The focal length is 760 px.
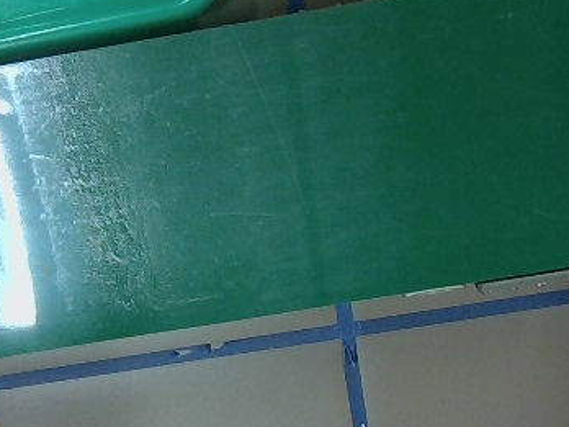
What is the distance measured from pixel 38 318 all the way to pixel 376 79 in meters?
0.216

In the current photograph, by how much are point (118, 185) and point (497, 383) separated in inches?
10.61

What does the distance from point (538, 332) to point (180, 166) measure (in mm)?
250

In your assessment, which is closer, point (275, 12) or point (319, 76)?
point (319, 76)

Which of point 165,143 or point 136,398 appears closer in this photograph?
point 165,143

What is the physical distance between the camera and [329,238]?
390 millimetres

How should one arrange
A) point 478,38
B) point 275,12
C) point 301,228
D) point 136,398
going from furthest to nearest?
point 136,398
point 275,12
point 301,228
point 478,38

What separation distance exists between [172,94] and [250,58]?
43 mm

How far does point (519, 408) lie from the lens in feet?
1.592

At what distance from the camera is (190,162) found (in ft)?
1.265

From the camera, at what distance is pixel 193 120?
381mm

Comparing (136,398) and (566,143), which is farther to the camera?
(136,398)

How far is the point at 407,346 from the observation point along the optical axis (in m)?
0.478

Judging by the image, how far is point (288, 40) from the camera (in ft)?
1.211

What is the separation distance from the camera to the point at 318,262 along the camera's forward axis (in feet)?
1.290

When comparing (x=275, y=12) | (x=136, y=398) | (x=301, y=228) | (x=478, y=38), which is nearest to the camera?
(x=478, y=38)

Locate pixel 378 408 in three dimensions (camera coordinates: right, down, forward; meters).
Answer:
(0.061, 0.127, 0.489)

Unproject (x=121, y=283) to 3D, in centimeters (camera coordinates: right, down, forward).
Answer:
(-8.5, 3.7, 40.1)

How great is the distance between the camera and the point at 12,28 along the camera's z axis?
1.420ft

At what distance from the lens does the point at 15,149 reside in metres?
0.389

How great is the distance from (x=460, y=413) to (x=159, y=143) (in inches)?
10.36

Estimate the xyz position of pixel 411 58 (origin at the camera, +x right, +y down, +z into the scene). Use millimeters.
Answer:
(61, -75, 369)

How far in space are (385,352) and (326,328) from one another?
4.2cm
